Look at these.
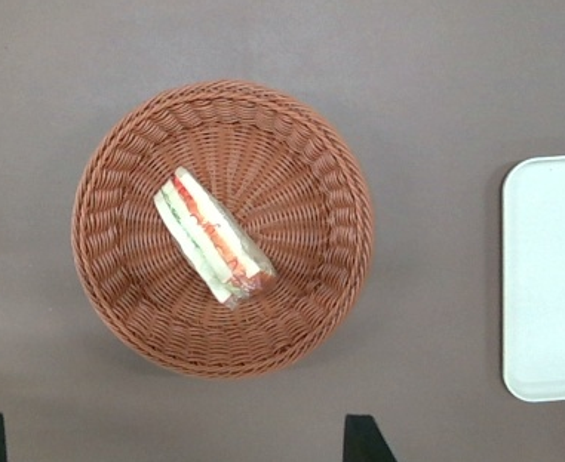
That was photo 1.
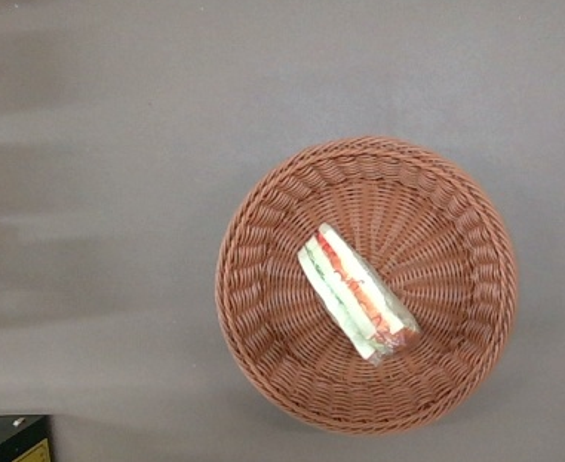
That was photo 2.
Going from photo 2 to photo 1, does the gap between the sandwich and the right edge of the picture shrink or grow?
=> Grow.
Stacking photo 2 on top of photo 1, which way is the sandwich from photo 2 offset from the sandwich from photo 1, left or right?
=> Right.
